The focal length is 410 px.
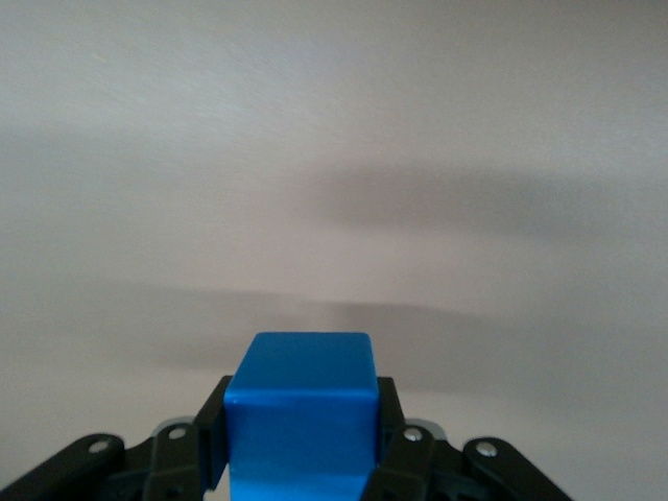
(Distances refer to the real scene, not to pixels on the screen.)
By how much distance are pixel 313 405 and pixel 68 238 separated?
0.611ft

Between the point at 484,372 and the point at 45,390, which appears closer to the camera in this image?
the point at 484,372

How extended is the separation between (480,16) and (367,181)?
0.093 metres

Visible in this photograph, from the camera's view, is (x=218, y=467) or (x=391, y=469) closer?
(x=391, y=469)

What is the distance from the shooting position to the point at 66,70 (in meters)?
0.205

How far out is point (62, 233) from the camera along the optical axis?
0.747ft

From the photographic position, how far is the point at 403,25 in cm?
19.1

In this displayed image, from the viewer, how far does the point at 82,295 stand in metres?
0.237

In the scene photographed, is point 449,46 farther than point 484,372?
No

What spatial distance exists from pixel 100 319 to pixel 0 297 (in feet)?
0.203

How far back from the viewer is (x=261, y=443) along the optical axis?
12.9 cm

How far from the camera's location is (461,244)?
8.52 inches

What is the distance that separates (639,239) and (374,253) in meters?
0.140

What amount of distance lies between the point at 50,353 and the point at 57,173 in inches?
4.44

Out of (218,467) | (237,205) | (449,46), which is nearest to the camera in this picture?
(218,467)

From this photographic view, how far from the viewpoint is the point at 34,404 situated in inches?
10.20

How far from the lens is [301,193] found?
0.214 metres

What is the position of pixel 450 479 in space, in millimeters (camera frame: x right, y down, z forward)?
(29, 59, 103)

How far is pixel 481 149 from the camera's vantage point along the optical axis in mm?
204

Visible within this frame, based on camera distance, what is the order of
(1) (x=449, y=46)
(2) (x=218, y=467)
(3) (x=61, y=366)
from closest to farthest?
(2) (x=218, y=467)
(1) (x=449, y=46)
(3) (x=61, y=366)

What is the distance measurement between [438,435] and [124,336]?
19.7 cm

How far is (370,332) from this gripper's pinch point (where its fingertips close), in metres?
0.076

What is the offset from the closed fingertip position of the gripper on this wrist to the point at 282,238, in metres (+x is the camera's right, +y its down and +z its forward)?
(-0.019, -0.067, 0.057)

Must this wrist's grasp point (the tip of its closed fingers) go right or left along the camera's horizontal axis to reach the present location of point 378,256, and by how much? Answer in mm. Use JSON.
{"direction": "right", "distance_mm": 34}

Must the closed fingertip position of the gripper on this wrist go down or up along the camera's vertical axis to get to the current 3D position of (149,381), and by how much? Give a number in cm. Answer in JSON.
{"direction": "down", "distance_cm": 2.1}

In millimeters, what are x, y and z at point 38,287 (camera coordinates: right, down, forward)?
(-177, 21, 237)

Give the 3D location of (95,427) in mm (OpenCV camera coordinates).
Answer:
(-157, 115, 261)
